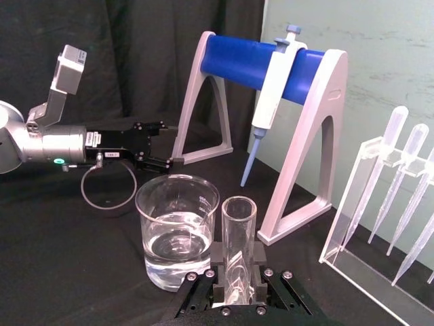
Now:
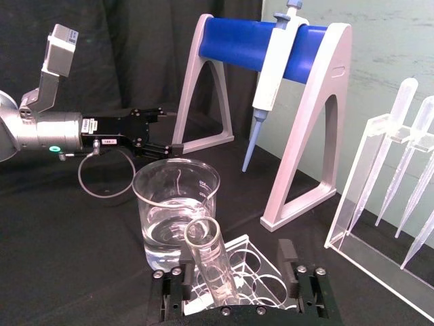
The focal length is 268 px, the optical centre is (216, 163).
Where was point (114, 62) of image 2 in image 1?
[116, 71]
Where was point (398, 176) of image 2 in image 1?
[390, 197]
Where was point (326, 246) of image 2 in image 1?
[321, 261]
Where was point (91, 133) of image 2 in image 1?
[94, 146]
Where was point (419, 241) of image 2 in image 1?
[410, 258]
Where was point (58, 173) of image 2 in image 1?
[60, 182]
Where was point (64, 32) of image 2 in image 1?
[73, 53]
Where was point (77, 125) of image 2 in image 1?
[81, 138]
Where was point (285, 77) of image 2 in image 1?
[283, 97]
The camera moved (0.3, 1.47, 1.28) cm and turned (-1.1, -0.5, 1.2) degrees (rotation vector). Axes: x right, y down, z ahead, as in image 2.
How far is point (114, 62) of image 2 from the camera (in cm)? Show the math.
In image 1: (116, 71)
Lens distortion: small
Corrected for the turn = (116, 71) rotated by (1.1, 0.5, -1.2) degrees = (116, 68)
Parallax in y = 68 - 62 = 6 px, too small to triangulate
Depth by eye: about 76.6 cm
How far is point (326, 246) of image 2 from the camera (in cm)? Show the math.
In image 1: (321, 261)
Lens distortion: small
Corrected for the turn = (321, 261) rotated by (1.1, 0.5, -1.2) degrees = (325, 253)
Parallax in y = 253 - 246 = 7 px, too small to triangulate
Depth by eye: about 37.1 cm
